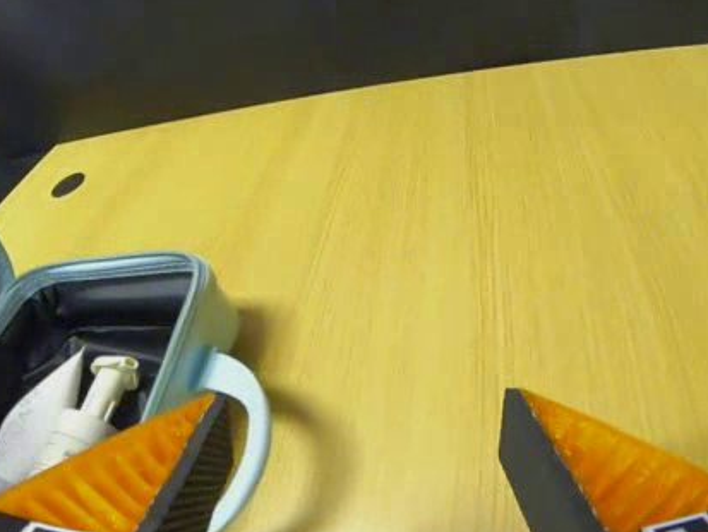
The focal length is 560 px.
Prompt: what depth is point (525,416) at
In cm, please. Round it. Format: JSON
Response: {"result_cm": 14}

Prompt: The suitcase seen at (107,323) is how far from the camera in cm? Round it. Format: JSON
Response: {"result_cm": 43}

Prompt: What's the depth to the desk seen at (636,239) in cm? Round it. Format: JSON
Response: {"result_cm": 39}

